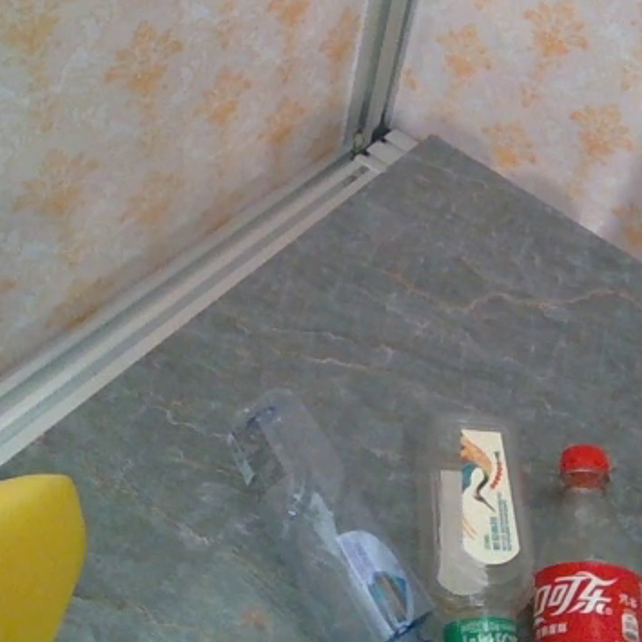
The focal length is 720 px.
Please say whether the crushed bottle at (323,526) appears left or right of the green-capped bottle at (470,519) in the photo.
left
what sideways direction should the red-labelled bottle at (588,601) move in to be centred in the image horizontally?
left
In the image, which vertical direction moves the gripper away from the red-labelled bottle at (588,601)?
up
